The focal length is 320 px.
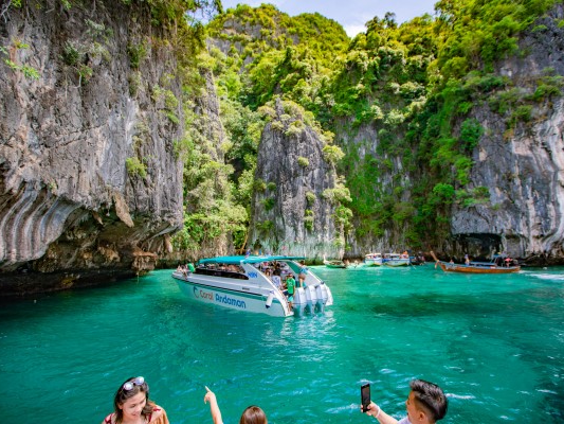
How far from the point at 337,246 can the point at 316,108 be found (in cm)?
1995

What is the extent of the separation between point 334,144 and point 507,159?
65.8 feet

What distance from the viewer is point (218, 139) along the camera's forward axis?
34.8 meters

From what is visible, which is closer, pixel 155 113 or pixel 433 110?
pixel 155 113

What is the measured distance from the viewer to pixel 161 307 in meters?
13.8

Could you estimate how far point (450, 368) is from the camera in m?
7.00

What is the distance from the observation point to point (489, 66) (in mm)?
29916

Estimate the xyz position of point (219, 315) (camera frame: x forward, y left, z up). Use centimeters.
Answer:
(1235, 238, -394)

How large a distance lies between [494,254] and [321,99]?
28.3 metres

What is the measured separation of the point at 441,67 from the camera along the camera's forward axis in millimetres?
34852

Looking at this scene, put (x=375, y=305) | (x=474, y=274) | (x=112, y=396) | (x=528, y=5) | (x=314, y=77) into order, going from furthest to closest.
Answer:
(x=314, y=77) → (x=528, y=5) → (x=474, y=274) → (x=375, y=305) → (x=112, y=396)

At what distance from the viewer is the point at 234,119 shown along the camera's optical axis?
42.2m

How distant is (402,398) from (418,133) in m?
38.3

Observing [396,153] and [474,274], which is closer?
[474,274]

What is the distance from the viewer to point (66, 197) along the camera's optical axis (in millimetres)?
9718

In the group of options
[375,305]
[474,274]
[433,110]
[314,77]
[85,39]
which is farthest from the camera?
[314,77]

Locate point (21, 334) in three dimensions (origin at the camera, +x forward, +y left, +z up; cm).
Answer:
(976, 772, -363)

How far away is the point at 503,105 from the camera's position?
1095 inches

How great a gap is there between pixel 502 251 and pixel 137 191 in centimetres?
2941

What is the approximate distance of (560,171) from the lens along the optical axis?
25731 mm

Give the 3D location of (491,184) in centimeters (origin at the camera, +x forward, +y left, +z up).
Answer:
(2792, -1856, 239)

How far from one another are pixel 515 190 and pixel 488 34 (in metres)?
15.1

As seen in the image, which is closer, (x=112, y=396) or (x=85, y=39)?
(x=112, y=396)
